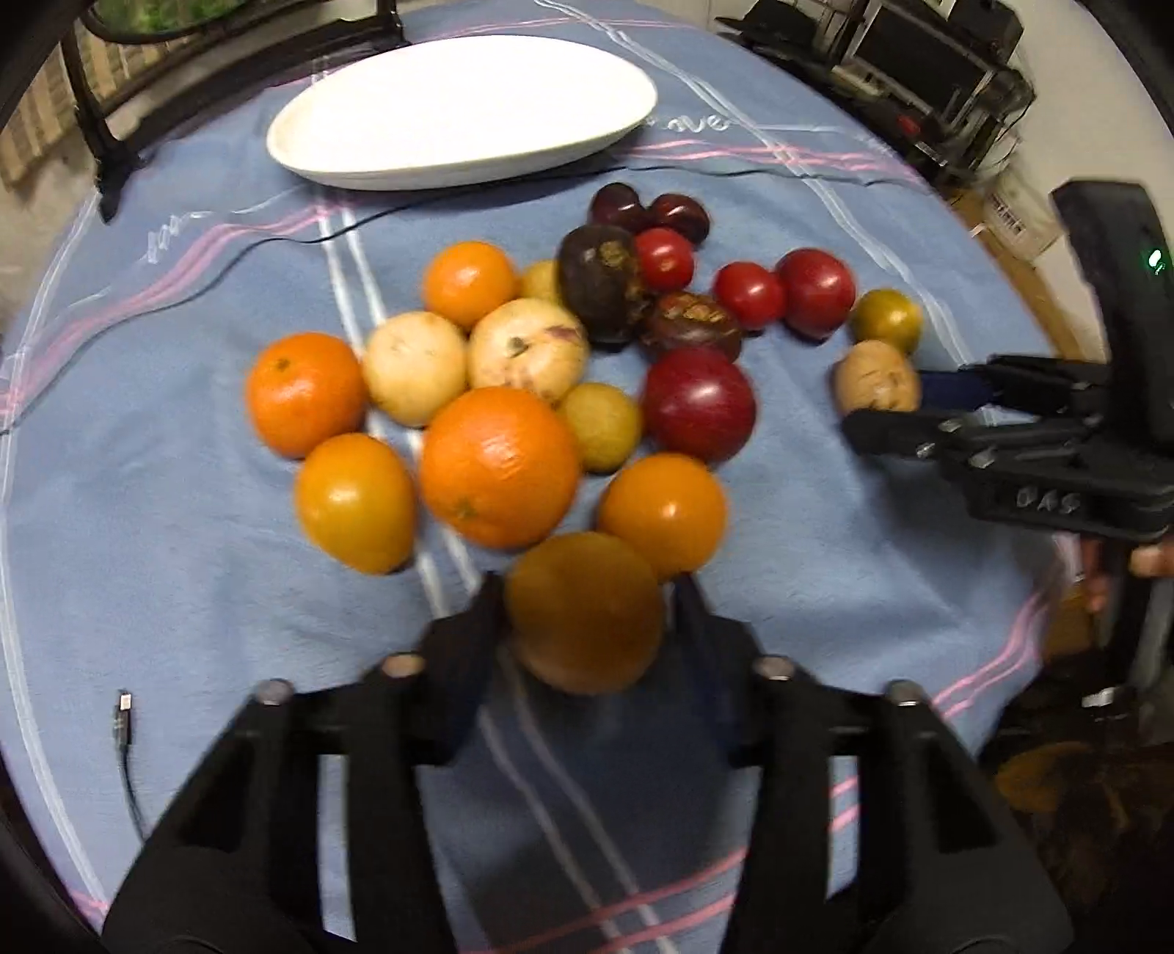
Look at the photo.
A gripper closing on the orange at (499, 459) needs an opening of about 4 centimetres.
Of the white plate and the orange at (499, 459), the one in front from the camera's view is the orange.
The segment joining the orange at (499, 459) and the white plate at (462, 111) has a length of 27 centimetres.
